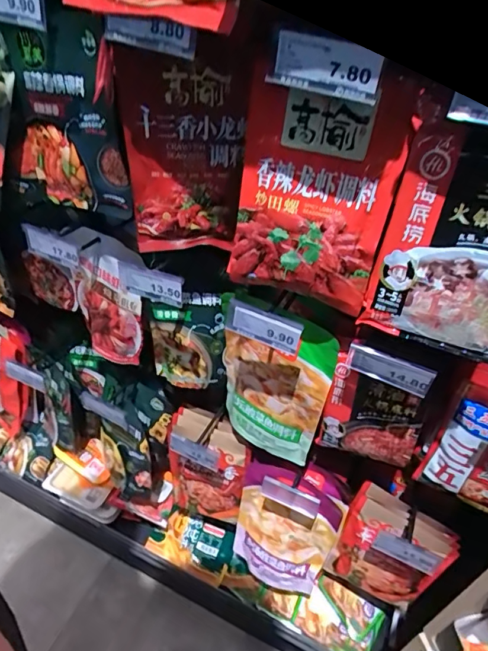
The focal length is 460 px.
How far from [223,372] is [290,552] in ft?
1.282

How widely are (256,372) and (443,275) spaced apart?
34.9 centimetres

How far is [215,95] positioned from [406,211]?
25.5cm

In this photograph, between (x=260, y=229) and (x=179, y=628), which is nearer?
(x=260, y=229)

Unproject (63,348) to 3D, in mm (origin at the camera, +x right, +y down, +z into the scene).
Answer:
(-446, 58, 1132)

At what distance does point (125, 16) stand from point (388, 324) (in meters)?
0.398

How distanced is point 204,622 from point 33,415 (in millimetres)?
670

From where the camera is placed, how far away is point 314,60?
15.07 inches

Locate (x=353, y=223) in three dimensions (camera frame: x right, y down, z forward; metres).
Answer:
(0.119, -0.111, 0.496)

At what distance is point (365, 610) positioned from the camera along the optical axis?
100.9 cm

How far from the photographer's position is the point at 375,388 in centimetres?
63.7

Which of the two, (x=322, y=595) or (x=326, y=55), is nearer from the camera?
(x=326, y=55)

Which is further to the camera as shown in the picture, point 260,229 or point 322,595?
point 322,595

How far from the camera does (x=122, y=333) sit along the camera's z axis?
832 mm

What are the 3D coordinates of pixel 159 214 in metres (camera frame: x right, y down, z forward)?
(-0.113, -0.149, 0.613)

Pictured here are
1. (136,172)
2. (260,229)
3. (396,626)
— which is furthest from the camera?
(396,626)

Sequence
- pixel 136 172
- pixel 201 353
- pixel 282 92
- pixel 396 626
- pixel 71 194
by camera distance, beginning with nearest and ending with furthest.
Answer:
pixel 282 92
pixel 136 172
pixel 71 194
pixel 201 353
pixel 396 626

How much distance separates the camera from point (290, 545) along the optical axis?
2.941 feet

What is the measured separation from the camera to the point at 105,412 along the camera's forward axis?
87.5cm

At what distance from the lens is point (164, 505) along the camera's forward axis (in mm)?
1118

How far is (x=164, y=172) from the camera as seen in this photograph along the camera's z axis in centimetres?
56.8

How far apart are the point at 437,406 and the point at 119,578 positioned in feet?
3.062

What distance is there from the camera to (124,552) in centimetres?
117.9
